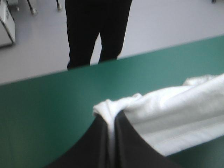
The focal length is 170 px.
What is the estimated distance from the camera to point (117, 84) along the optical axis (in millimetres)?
632

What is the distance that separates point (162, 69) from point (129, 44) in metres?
1.44

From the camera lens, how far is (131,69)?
26.75 inches

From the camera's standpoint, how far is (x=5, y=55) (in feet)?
6.87

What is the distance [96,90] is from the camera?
616 mm

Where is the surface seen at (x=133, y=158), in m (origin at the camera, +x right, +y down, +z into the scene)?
(0.008, 0.030, 0.063)

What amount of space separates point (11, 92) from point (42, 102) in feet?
0.43

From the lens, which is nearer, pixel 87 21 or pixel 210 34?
pixel 87 21

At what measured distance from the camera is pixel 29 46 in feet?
7.16

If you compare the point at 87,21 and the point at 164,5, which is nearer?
the point at 87,21

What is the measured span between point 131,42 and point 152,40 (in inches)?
10.30

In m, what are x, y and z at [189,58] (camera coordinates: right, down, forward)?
(0.324, -0.069, 0.713)

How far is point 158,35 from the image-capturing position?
2159 millimetres

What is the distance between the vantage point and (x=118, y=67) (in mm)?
689

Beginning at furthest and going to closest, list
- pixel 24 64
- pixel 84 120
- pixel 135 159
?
pixel 24 64 > pixel 84 120 > pixel 135 159

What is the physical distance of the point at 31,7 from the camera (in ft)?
8.82

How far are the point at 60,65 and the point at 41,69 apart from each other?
203 millimetres

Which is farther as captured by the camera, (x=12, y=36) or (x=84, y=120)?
(x=12, y=36)

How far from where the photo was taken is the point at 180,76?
651 mm

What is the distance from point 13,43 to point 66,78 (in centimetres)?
188.6

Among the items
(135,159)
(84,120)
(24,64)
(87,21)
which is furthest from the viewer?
(24,64)

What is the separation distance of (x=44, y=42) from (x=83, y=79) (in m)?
1.79

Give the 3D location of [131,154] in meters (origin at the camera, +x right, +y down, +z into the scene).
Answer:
(0.008, 0.030, 0.067)
